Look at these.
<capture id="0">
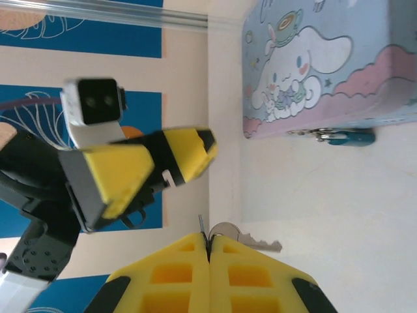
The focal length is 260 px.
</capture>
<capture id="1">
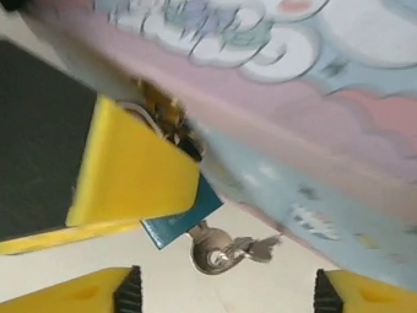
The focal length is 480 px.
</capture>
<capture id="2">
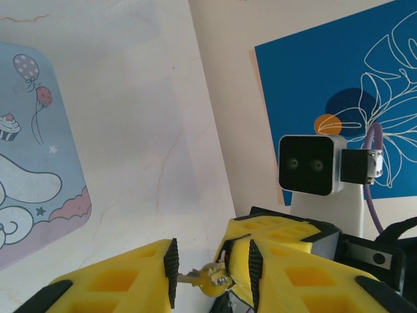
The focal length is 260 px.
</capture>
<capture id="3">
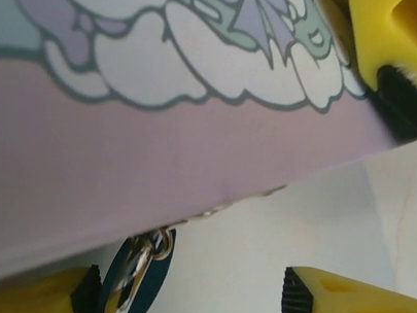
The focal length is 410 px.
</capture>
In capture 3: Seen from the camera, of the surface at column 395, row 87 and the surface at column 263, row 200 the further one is the surface at column 263, row 200.
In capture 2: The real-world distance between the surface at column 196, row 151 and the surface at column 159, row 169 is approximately 0.139m.
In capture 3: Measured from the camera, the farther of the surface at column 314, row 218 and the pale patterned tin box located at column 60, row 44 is the surface at column 314, row 218.
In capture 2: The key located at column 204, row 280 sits 0.112m from the camera.
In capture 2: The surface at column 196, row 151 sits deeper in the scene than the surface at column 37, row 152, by 0.371m.
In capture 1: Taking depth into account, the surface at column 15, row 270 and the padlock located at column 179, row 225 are 0.167m apart.
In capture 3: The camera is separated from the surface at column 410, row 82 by 0.069m.
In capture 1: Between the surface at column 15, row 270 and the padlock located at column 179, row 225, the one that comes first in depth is the padlock located at column 179, row 225.
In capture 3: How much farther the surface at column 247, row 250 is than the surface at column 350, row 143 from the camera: 0.092m.
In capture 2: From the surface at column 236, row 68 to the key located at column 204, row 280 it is 0.619m.
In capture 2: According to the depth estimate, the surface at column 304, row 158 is 0.183m from the camera.
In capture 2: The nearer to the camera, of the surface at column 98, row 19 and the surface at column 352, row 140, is the surface at column 98, row 19.
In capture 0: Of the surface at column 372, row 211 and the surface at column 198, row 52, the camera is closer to the surface at column 372, row 211.
